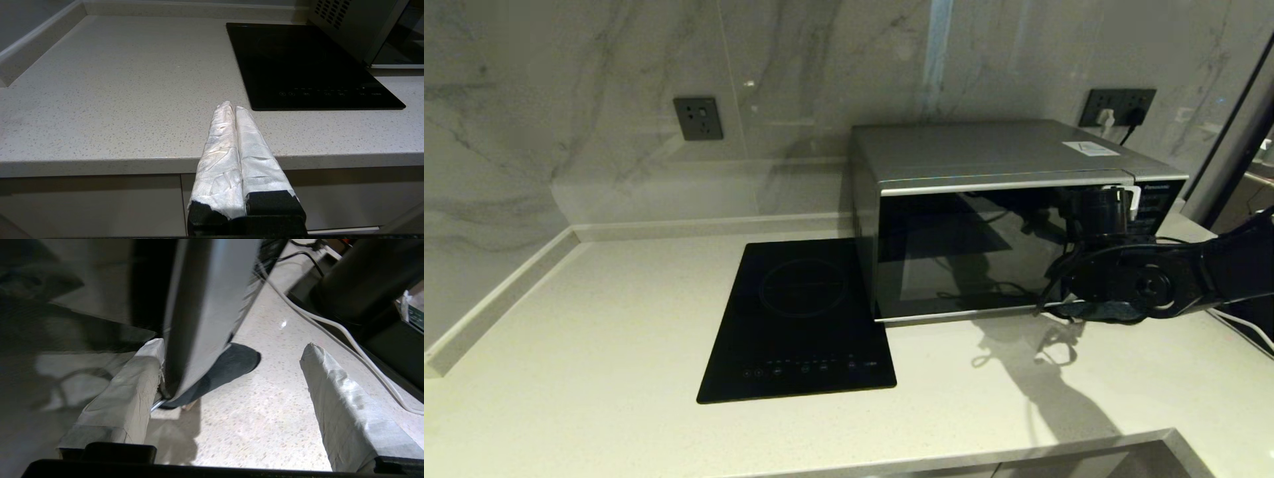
**Question:** Please tell me the depth of the point at (384, 312) as seen from the camera. A rough figure will do. Answer in a sentence.
**Answer:** From the viewpoint of this photo, the point at (384, 312) is 36 cm away.

**Question:** Does the camera see the point at (386, 293) at a greater distance than the point at (313, 275)?
**Answer:** no

**Question:** Please report the distance between the lens and the point at (380, 391). A rough figure will do. Answer in a sentence.
**Answer:** Relative to the camera, the point at (380, 391) sits at a depth of 37 cm.

